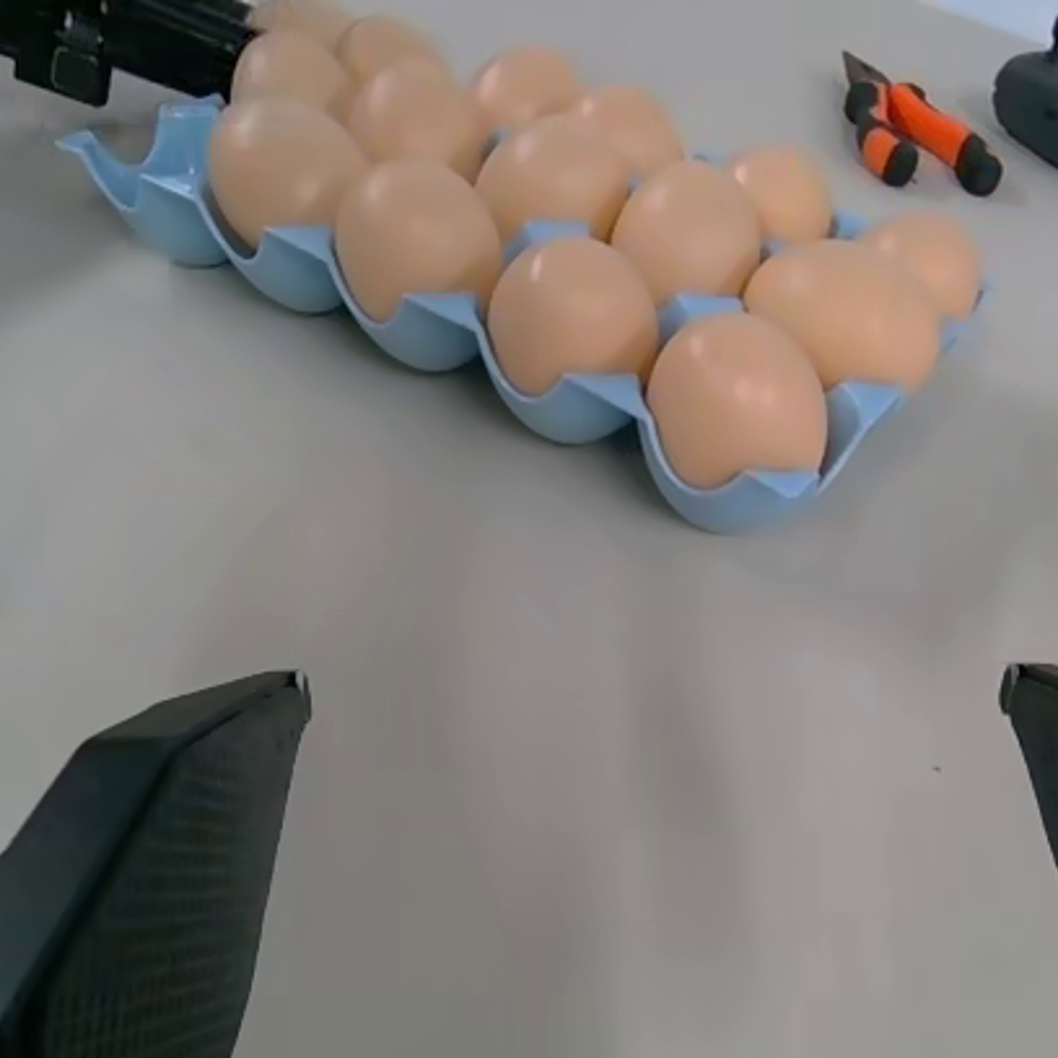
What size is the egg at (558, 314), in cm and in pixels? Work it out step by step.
Physical size ≈ 4.0 cm
Edges: (487, 326), (651, 299)
Size in pixels = √((651 - 487)² + (326 - 299)²) = 166 px
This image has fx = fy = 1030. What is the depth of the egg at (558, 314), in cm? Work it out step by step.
Depth = focal length × physical size / size in pixels = 1030 × 4.0 / 166 = 24.8 cm
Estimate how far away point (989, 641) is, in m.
0.243
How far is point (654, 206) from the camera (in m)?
0.278
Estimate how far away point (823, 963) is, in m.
0.176
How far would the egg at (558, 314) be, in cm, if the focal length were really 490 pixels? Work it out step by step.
Depth = focal length × physical size / size in pixels = 490 × 4.0 / 166 = 11.8 cm
